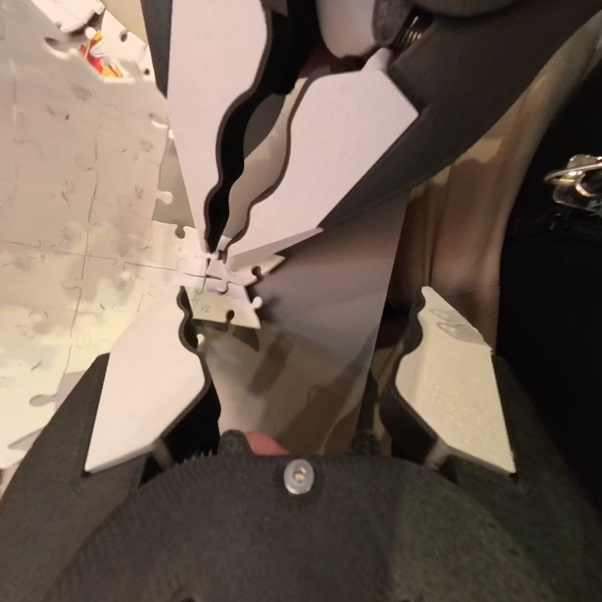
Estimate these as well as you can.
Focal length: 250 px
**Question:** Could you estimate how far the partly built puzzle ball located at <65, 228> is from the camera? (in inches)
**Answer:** 3.7 inches.

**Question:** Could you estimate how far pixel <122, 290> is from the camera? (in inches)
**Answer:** 4.4 inches.

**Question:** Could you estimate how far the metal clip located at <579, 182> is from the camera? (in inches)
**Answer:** 2.3 inches.

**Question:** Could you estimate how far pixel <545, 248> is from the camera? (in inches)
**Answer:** 4.4 inches.

